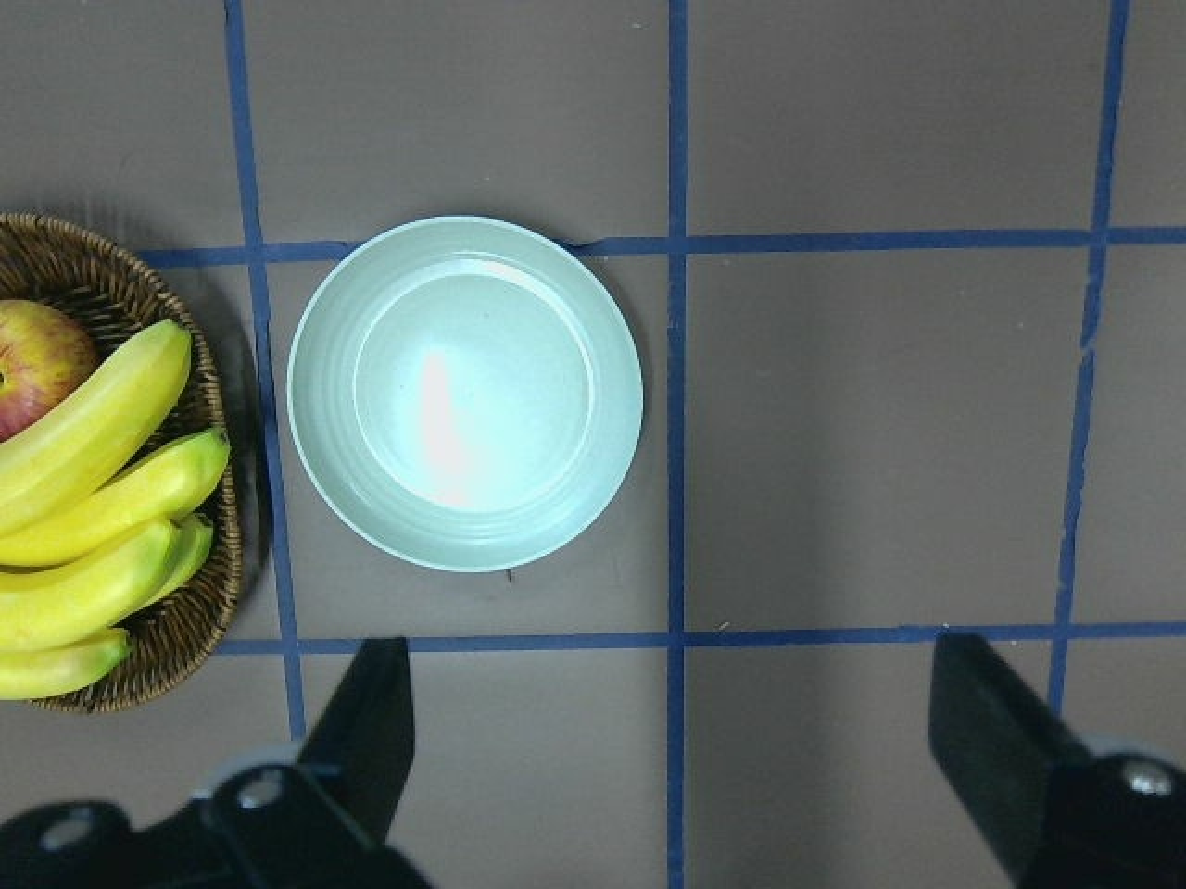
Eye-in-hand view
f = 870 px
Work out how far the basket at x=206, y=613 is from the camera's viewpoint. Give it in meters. 0.50 m
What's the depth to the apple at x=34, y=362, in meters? 0.43 m
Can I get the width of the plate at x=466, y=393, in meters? 0.20 m
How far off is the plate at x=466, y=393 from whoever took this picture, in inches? 19 in
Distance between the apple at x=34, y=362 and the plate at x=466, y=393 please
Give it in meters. 0.21 m
